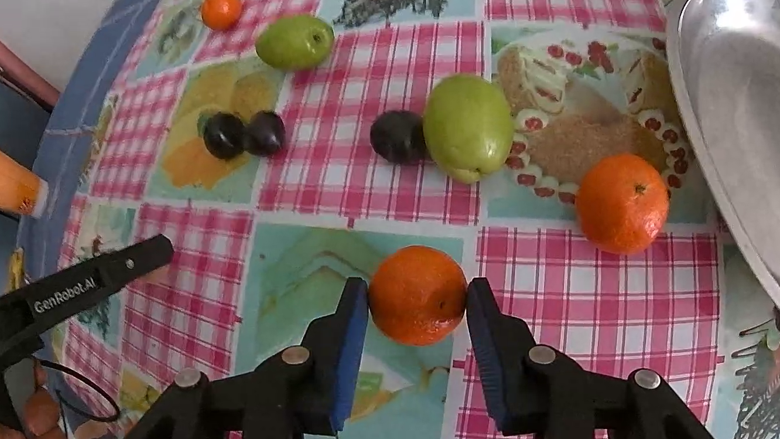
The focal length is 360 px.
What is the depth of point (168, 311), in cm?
18.2
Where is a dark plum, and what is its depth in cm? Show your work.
Position in the image: (399, 138)
Edge pixels: (392, 110), (402, 165)
Size in the image = √((402 − 392)² + (165 − 110)²) = 56 px
Physical size ≈ 2.6 cm
Depth = focal length × physical size / size in the image = 360 × 2.6 / 56 = 16.7 cm
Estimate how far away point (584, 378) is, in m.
0.064
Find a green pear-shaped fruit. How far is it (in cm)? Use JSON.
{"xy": [467, 126], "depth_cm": 13.8}
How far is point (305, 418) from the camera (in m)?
0.061
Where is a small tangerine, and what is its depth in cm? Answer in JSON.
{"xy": [221, 9], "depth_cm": 23.7}
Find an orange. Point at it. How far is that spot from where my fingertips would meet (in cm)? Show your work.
Where the fingertips would meet: at (416, 294), depth ≈ 12.9 cm
Orange: at (418, 295), depth ≈ 11.4 cm
Forward = object depth − fingertip depth = 11.4 − 12.9 = -1.5 cm
Right of the fingertips ≈ 0.1 cm
Down from the fingertips ≈ -0.4 cm
Straight-line distance = √(forward² + right² + down²) = √((-1.5)² + 0.1² + (-0.4)²) = 1.6 cm
